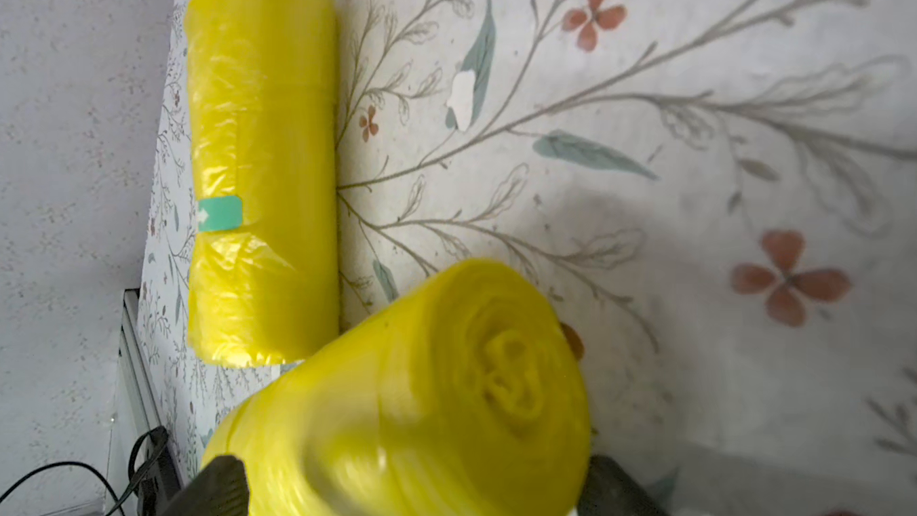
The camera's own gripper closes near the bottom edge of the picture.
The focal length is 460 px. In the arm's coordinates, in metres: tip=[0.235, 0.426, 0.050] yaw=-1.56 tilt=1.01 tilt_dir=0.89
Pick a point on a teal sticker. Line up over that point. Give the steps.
Teal sticker: at (219, 209)
Where the gripper would land: (413, 485)
Gap right in the picture ≈ -0.076 m
Gap up in the picture ≈ 0.061 m
Picture right, in the arm's axes = (cos(yaw), sin(yaw)) = (cos(-1.56), sin(-1.56)) = (0.011, -1.000)
Picture up, in the arm's axes = (-sin(yaw), cos(yaw)) = (1.000, 0.011)
Move = gap right · picture right + gap up · picture up = -0.076 · (0.011, -1.000) + 0.061 · (1.000, 0.011) = (0.060, 0.077) m
New position = tip + move = (0.235, 0.426) + (0.060, 0.077) = (0.295, 0.503) m
Distance to move = √(0.060² + 0.077²) = 0.098 m
Lined up to begin with (within 0.02 m)? 0.098 ≥ 0.02, so no
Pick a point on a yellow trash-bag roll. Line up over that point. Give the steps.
Yellow trash-bag roll: at (260, 17)
Where the gripper would land: (413, 485)
Gap right in the picture ≈ -0.066 m
Gap up in the picture ≈ 0.120 m
Picture right, in the arm's axes = (cos(yaw), sin(yaw)) = (cos(-1.56), sin(-1.56)) = (0.011, -1.000)
Picture up, in the arm's axes = (-sin(yaw), cos(yaw)) = (1.000, 0.011)
Move = gap right · picture right + gap up · picture up = -0.066 · (0.011, -1.000) + 0.120 · (1.000, 0.011) = (0.119, 0.067) m
New position = tip + move = (0.235, 0.426) + (0.119, 0.067) = (0.354, 0.493) m
Distance to move = √(0.119² + 0.067²) = 0.137 m
Lined up to begin with (within 0.02 m)? 0.137 ≥ 0.02, so no
